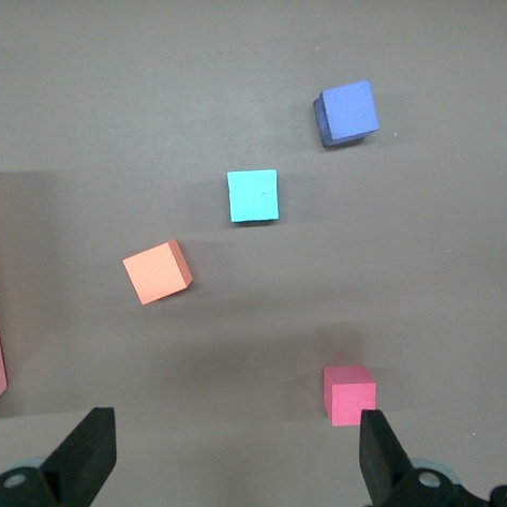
Q1. Find the gripper displacement, left-right and up-down in the camera view, that aligns it with the orange foam cube at pixel (x=159, y=270). Use centimetres. Reply in plain English.
A1. 12.0 cm left and 2.2 cm up, roughly.

Q2. How far forward must the end effector still travel before its fingertips come level with the orange foam cube at pixel (x=159, y=270) (centimetres)? Reply in plain English.
A2. Estimated 34.2 cm.

